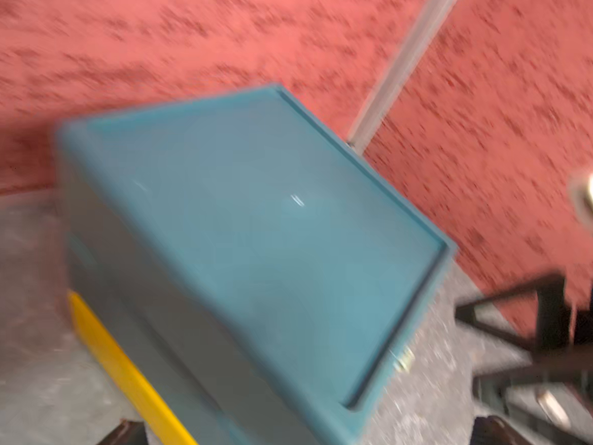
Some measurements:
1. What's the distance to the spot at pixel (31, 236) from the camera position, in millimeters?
371 millimeters
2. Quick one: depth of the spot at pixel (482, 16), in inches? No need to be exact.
24 inches
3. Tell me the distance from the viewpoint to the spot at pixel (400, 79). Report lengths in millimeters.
729 millimeters
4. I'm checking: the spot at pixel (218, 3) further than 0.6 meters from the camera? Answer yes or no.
No
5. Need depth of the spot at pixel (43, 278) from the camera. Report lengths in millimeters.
350 millimeters
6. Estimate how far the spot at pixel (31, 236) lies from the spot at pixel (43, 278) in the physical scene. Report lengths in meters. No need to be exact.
0.05 meters
